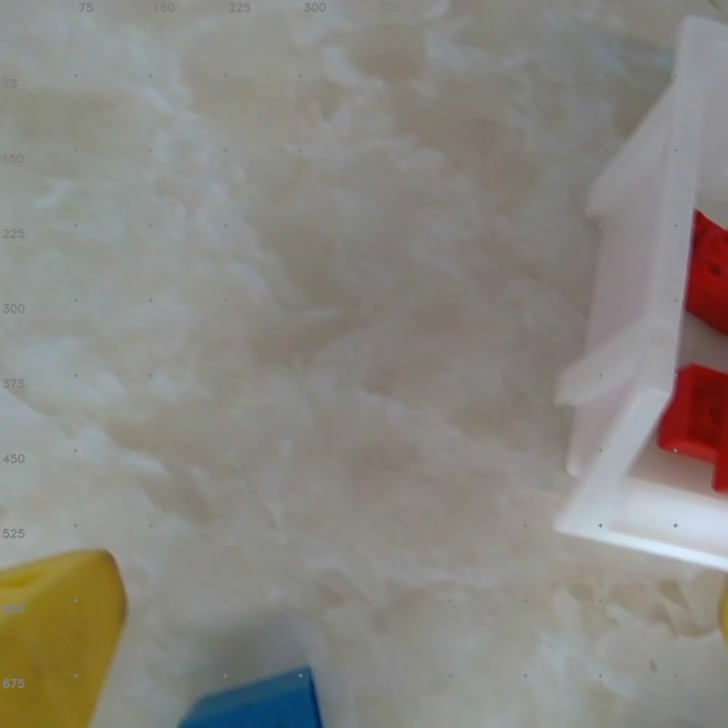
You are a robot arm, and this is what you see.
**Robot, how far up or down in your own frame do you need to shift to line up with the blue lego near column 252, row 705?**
9.6 cm down

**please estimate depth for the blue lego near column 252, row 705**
About 17.7 cm

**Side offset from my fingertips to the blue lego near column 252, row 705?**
5.0 cm to the left

